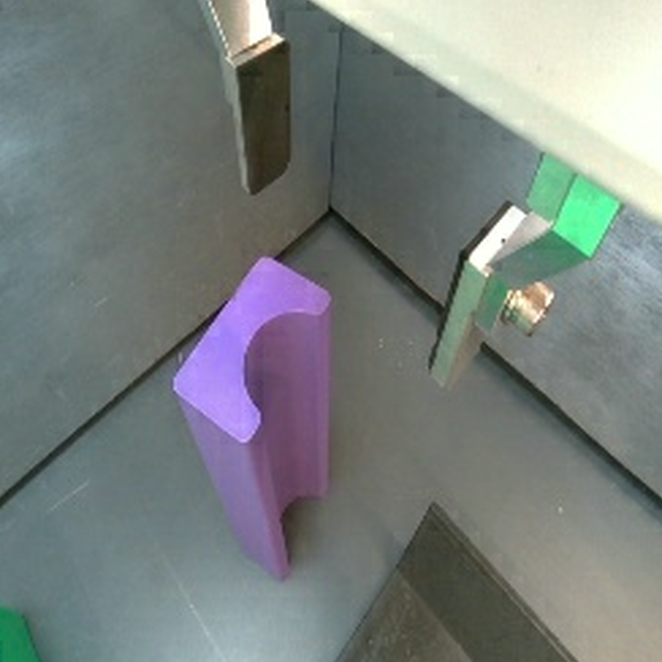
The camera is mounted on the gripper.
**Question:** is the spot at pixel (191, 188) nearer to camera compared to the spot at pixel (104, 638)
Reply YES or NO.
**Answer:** NO

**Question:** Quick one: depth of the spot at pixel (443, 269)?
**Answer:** 35.5 centimeters

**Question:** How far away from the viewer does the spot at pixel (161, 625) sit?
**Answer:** 25.0 centimeters

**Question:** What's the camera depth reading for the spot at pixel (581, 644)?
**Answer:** 25.0 centimeters

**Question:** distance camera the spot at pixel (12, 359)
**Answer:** 27.7 centimeters

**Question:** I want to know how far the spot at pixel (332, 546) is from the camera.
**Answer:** 27.4 centimeters

